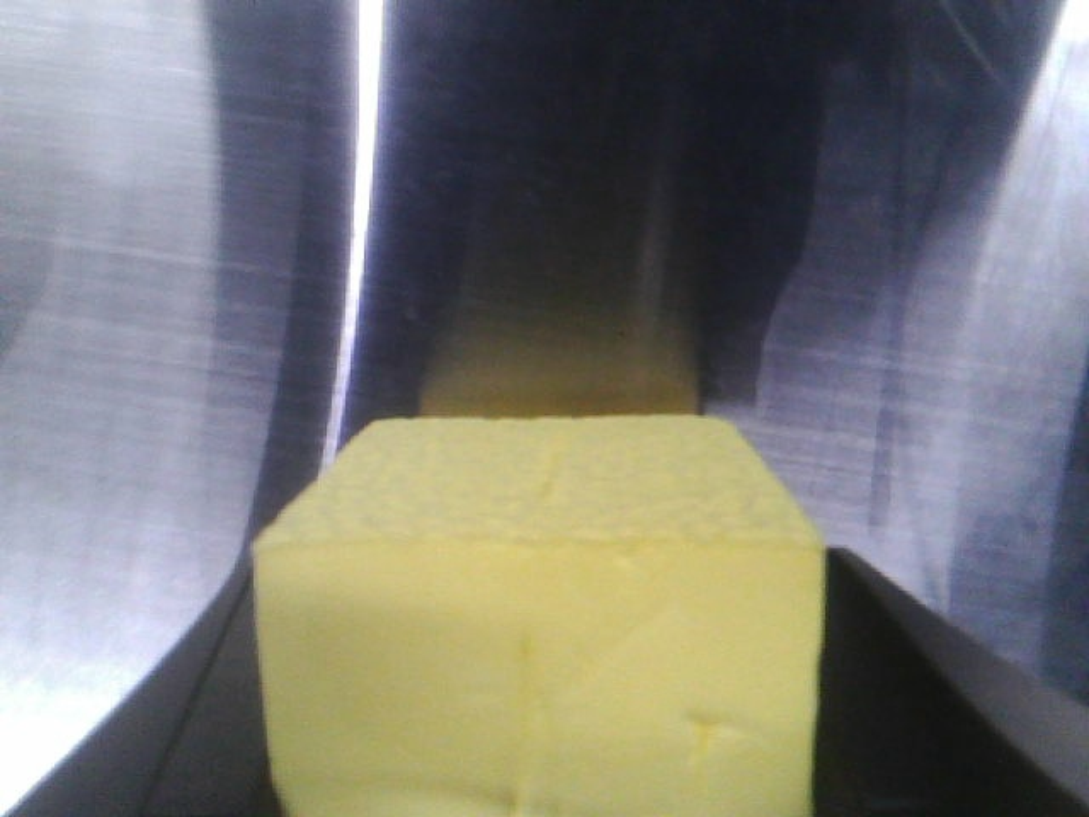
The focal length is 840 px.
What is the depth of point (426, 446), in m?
0.100
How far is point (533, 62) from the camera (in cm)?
14.7
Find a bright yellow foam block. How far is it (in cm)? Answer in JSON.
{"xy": [523, 617], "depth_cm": 7.2}
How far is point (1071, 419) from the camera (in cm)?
15.2
